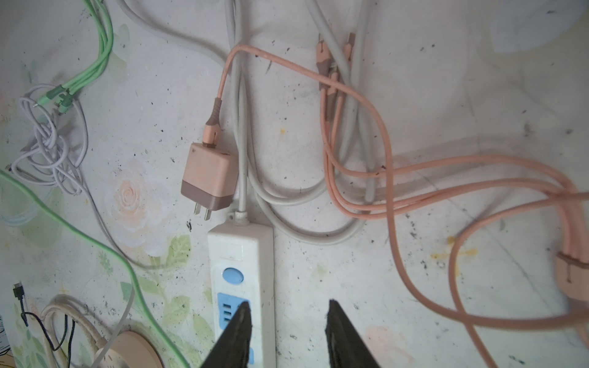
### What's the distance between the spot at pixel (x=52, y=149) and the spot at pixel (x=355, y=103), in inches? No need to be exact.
15 inches

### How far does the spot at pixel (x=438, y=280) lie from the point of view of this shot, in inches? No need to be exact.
6 inches

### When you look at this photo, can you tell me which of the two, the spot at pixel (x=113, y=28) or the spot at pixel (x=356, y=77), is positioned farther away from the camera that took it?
The spot at pixel (x=113, y=28)

